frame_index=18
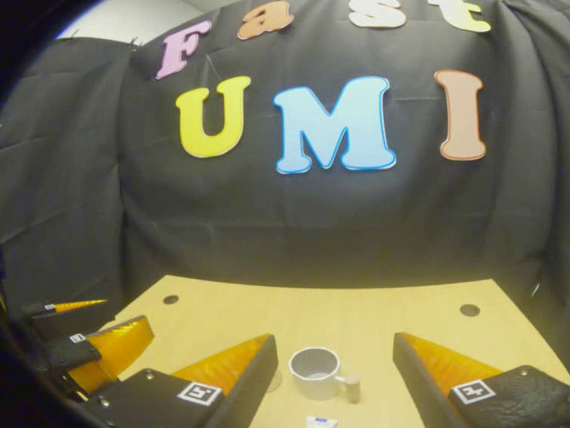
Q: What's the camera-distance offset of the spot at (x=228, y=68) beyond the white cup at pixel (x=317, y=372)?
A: Approx. 34.1 cm
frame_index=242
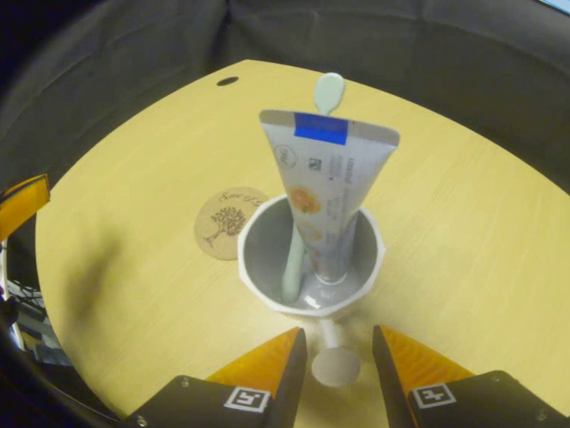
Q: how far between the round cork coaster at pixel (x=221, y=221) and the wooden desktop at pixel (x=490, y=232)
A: Approx. 30.1 cm
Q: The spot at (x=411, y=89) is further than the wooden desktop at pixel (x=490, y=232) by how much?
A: Approx. 19.1 cm
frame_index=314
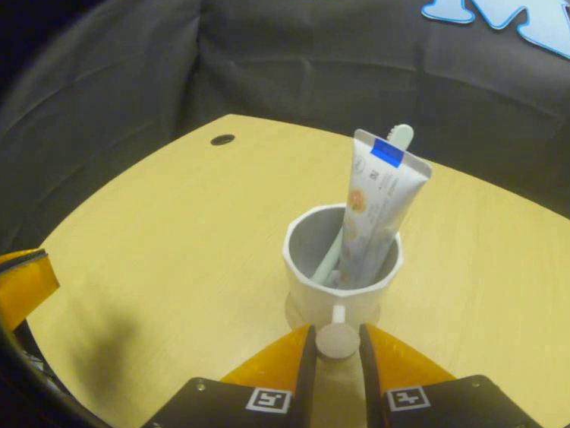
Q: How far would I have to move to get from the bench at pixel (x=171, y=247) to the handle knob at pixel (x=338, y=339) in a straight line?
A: Approx. 28.8 cm
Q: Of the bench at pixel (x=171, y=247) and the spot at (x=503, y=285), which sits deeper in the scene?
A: The bench at pixel (x=171, y=247)
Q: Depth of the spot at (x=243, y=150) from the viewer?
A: Approx. 50.1 cm
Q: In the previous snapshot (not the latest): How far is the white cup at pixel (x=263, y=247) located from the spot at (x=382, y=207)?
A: Approx. 14.8 cm
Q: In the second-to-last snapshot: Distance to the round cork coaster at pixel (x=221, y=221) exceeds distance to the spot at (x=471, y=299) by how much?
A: Approx. 9.7 cm
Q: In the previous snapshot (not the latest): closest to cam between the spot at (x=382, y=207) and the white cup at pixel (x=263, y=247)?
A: The white cup at pixel (x=263, y=247)
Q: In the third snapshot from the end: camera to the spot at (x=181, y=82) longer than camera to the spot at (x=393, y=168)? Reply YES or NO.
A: YES
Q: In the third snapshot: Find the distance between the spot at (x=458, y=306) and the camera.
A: Approx. 21.3 cm
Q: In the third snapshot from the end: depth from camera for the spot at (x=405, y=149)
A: Approx. 59.0 cm
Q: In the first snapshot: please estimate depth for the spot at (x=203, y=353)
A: Approx. 43.5 cm
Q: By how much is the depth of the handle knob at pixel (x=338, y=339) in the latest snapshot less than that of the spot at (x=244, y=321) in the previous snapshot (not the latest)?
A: 8.4 cm
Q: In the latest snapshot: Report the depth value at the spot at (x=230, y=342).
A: Approx. 21.9 cm
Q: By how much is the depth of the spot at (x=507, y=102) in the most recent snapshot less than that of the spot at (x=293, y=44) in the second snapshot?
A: 26.9 cm
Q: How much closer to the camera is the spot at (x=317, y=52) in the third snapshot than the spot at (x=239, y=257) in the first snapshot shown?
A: 37.6 cm
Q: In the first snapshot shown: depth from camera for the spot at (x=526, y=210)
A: Approx. 48.8 cm
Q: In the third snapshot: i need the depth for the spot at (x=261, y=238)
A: Approx. 32.0 cm
